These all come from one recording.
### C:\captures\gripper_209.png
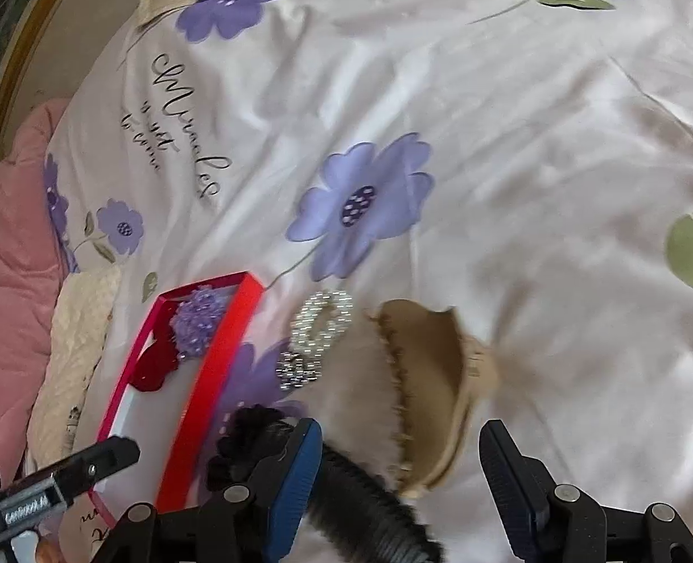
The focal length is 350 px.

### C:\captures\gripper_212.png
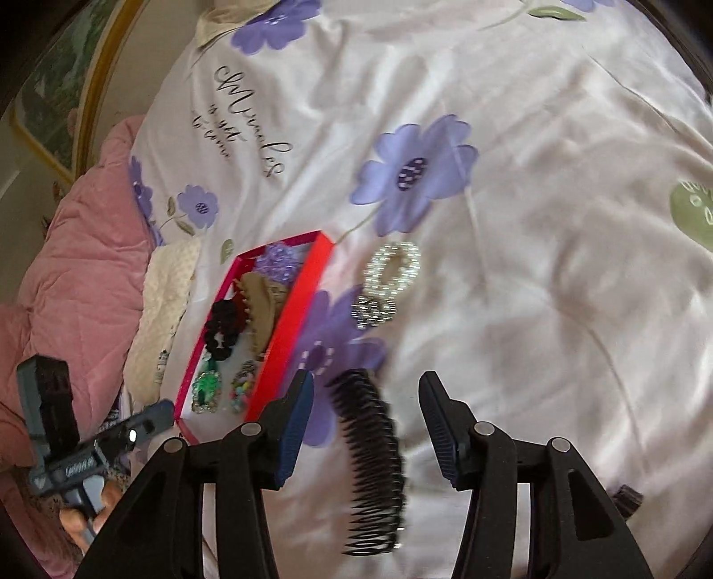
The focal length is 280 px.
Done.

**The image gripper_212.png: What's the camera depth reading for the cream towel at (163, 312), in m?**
~0.543 m.

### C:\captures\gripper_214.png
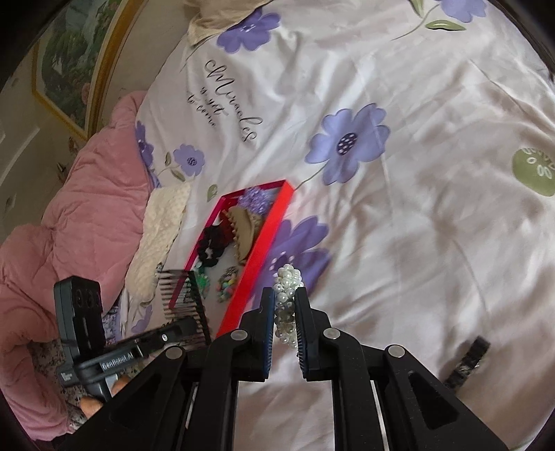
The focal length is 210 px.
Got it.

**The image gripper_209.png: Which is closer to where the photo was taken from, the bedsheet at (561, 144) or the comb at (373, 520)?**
The comb.

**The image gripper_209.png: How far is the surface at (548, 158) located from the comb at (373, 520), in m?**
~0.266 m.

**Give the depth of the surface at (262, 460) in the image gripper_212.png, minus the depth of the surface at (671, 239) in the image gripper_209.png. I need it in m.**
-0.063 m.

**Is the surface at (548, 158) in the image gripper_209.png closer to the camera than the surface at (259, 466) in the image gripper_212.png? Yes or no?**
No.

